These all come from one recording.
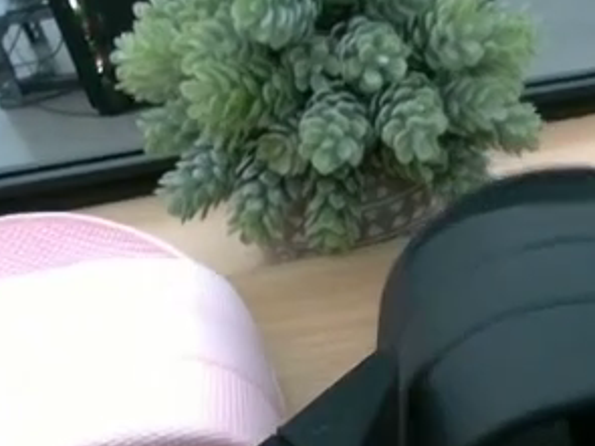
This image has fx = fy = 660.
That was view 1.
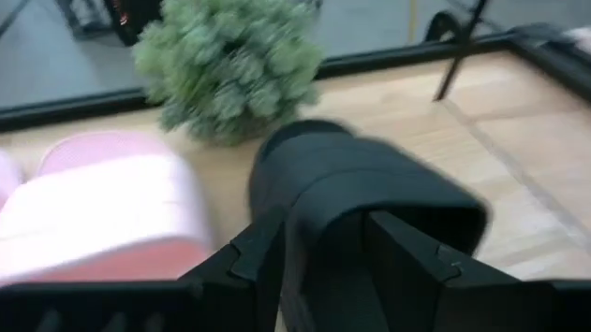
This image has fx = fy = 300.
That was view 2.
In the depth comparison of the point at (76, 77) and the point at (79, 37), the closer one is the point at (76, 77).
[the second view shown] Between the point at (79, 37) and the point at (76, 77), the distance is 54.5 cm.
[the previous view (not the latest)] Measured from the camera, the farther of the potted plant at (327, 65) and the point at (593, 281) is the potted plant at (327, 65).
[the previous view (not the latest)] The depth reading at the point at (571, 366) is 8.1 cm.
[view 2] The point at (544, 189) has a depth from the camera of 26.2 cm.
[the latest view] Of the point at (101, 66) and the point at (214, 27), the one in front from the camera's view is the point at (214, 27).
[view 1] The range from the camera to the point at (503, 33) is 20.4 cm.
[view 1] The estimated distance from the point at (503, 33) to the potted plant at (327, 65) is 5.7 cm.
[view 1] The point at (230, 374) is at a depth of 11.7 cm.
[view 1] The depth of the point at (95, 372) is 11.9 cm.
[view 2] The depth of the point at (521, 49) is 40.5 cm.
